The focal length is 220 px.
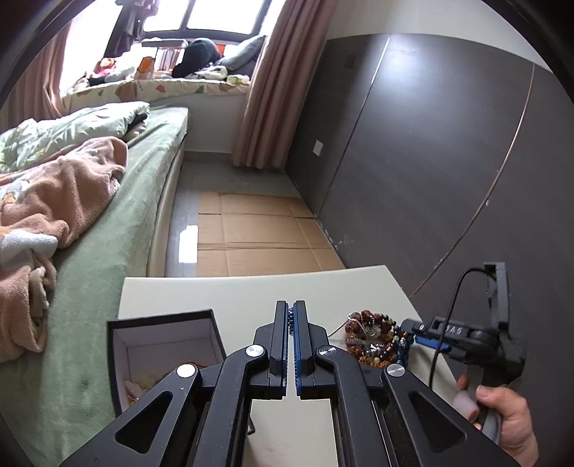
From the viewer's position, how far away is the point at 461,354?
0.206 m

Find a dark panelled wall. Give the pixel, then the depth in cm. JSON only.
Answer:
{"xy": [431, 172], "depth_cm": 60.7}

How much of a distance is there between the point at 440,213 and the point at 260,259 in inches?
28.84

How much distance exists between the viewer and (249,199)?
50.99 inches

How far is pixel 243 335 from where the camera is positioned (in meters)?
0.235

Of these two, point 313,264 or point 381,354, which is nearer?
point 381,354

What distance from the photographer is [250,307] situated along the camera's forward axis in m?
0.266

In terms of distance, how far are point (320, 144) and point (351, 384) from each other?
139.2cm

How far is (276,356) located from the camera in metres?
0.076

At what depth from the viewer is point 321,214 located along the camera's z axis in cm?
126.7

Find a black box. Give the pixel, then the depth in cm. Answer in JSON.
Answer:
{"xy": [161, 345], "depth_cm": 18.9}

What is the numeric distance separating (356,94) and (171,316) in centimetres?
122.0

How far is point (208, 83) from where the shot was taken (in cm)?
111.4

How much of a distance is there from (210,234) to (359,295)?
32.57 inches

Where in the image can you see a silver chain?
(337, 340)

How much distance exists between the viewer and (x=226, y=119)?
134.8 cm

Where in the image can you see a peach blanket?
(65, 201)

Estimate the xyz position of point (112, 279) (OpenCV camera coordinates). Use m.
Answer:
(-0.236, 0.040, 0.224)

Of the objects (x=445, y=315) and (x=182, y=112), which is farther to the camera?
(x=182, y=112)

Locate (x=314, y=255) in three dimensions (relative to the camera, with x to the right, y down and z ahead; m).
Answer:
(0.124, 0.026, 1.076)

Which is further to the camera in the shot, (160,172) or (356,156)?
(356,156)
